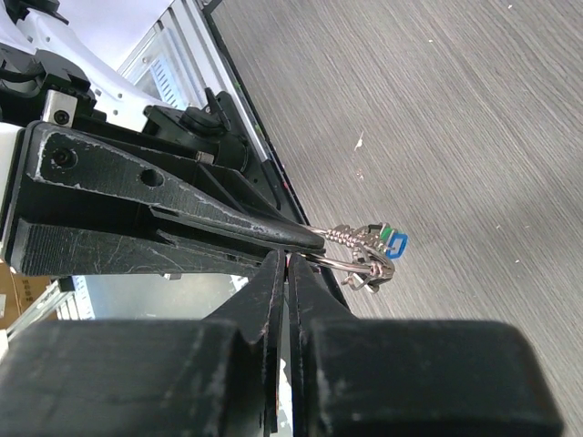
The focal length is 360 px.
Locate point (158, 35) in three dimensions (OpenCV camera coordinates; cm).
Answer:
(-22.7, -30.9, 60.0)

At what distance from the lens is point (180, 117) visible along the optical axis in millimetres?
366

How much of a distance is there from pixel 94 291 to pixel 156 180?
614 millimetres

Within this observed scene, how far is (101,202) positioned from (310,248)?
0.09m

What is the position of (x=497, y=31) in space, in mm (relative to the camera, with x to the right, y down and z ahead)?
(197, -180, 339)

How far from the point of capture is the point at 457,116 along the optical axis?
1.160 feet

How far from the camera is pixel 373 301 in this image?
38.8cm

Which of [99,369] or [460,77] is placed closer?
[99,369]

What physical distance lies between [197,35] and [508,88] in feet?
1.46

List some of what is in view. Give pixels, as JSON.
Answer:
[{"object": "ring", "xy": [352, 266]}]

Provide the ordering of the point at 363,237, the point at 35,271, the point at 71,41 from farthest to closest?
the point at 71,41 > the point at 363,237 > the point at 35,271

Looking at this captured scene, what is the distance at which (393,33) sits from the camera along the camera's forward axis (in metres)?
0.39

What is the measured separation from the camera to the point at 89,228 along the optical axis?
146mm

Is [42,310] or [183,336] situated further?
[42,310]

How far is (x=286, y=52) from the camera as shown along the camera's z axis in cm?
46.6

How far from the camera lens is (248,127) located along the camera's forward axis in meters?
0.49

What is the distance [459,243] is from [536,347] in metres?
0.11

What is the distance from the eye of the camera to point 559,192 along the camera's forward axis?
1.010 ft
